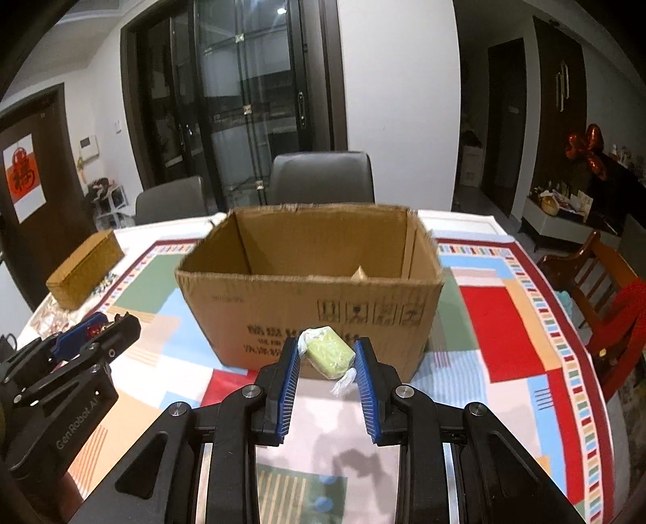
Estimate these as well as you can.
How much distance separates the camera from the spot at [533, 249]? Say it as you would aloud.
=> Sixty-six inches.
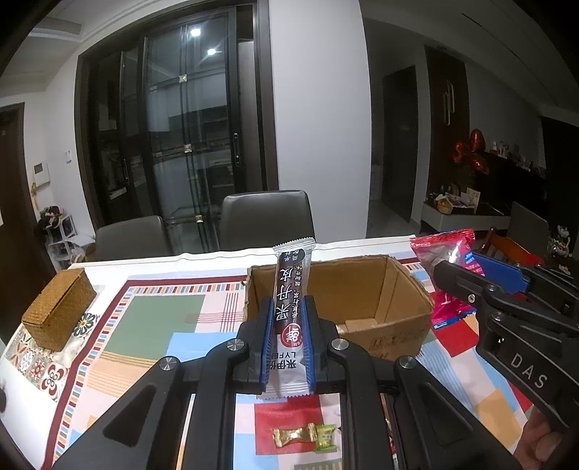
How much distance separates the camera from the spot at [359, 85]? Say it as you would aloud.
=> Forty-one inches.
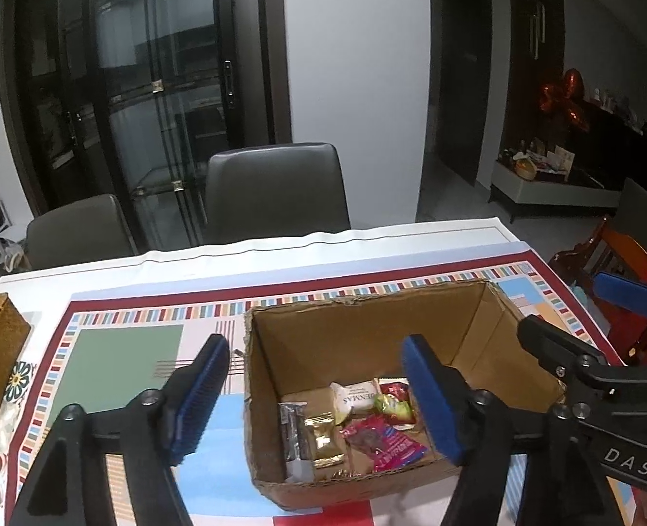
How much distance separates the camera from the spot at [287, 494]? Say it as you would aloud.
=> Six inches.
